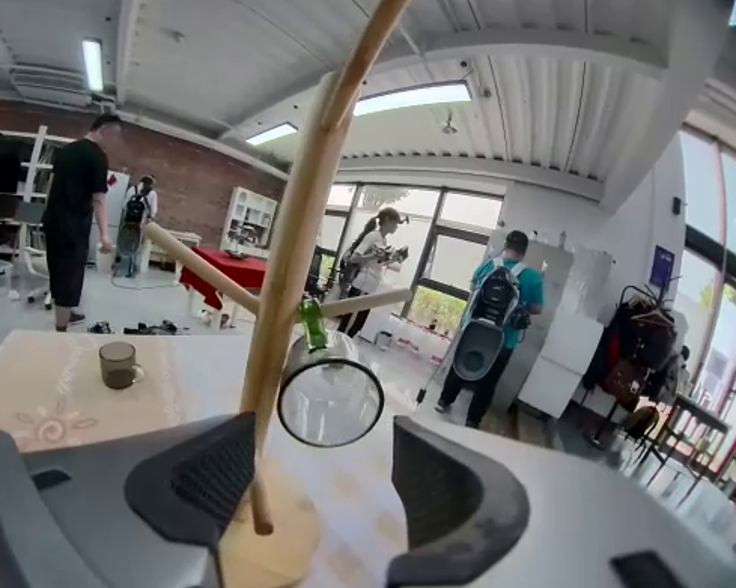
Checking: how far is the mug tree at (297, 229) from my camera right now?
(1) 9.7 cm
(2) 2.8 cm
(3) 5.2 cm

1

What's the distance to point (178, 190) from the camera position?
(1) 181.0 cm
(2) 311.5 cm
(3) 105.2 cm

2

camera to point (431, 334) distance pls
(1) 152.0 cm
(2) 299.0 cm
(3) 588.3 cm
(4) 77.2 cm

2

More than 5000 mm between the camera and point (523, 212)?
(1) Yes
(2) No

2

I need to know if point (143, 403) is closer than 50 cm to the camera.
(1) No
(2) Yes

2

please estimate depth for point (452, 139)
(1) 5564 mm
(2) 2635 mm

2

